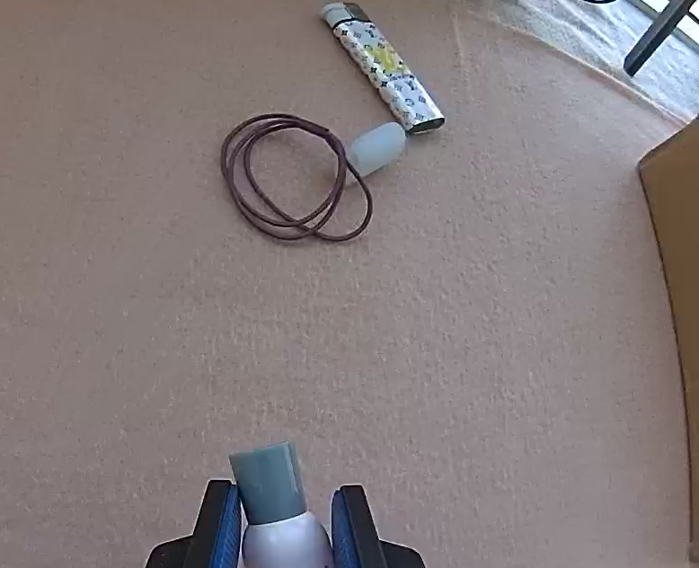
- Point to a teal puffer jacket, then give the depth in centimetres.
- I can't find the teal puffer jacket in this picture.
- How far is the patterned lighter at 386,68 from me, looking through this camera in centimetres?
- 25 cm
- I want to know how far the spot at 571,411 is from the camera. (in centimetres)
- 23 cm
